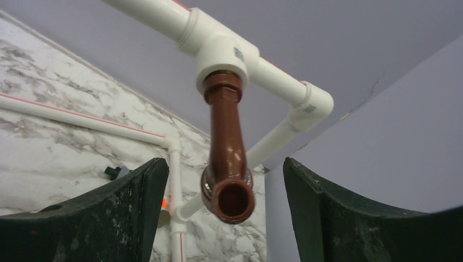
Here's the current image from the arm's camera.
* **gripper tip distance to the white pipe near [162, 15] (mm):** 103
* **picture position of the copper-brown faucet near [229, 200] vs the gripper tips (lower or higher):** lower
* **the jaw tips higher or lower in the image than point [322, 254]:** higher
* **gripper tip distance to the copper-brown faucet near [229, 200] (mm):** 39
